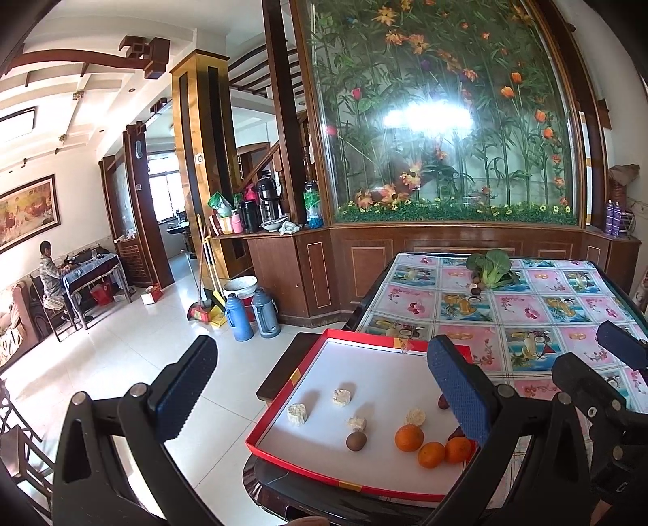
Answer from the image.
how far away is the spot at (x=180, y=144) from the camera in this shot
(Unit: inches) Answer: About 67.9 in from the camera.
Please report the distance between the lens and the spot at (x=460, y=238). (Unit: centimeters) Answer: 123.0 cm.
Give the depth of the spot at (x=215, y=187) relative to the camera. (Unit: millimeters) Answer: Close to 1802 mm.
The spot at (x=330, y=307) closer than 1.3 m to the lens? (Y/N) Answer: N
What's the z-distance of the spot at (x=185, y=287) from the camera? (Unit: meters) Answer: About 2.833 m.
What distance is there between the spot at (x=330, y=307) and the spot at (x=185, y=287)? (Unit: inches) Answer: 83.2 in or so.
